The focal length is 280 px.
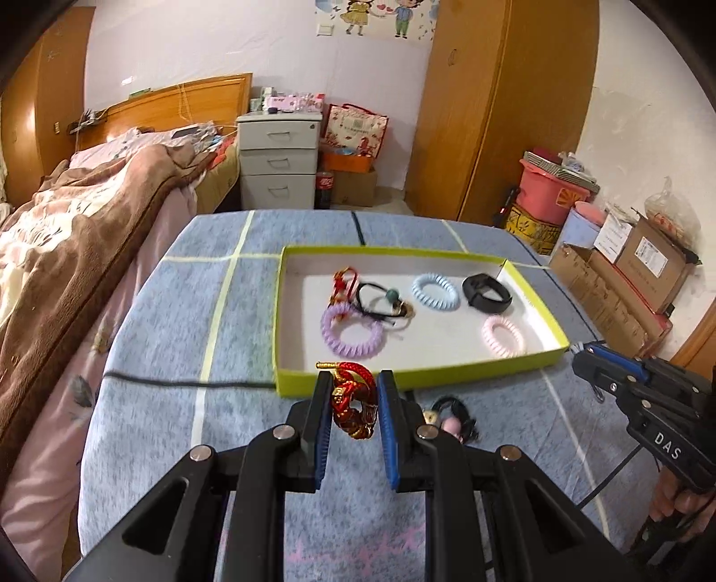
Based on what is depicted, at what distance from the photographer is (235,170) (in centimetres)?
108.7

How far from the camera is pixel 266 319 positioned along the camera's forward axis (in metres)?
0.236

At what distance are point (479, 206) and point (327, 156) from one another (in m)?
0.864

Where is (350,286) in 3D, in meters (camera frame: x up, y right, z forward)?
(0.022, -0.003, 0.269)

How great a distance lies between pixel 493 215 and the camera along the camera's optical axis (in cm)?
106.8

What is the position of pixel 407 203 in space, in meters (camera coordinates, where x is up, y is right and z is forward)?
(0.695, 0.359, 1.719)

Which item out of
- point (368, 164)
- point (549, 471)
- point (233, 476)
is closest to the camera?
point (233, 476)

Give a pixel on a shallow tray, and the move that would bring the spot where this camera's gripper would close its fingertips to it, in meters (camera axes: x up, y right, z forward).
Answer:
(287, 314), offset (0.030, -0.059, 0.111)

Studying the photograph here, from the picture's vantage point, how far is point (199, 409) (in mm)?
164

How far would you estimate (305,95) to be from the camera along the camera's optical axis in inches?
46.35

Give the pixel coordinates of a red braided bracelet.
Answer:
(354, 403)

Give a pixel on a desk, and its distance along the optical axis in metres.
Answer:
[179,314], 0.222 metres

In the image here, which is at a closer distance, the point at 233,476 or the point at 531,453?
the point at 233,476

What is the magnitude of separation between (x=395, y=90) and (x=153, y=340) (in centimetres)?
180.6

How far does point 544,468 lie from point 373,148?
65.07 inches

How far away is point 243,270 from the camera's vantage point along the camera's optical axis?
28.0cm

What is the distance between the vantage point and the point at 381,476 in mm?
153

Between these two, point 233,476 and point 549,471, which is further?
point 549,471

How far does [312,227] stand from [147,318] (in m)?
0.239

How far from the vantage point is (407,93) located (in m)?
1.307
